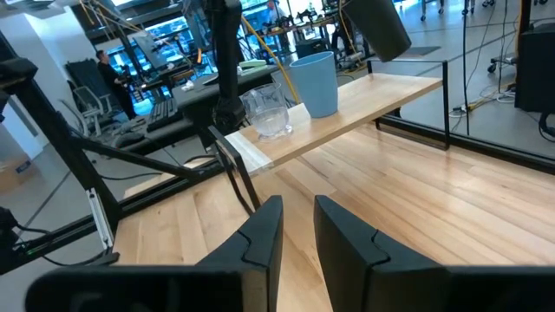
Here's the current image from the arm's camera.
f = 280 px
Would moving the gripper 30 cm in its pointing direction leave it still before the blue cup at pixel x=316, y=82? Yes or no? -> yes
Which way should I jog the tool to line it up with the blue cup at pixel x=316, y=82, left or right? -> right
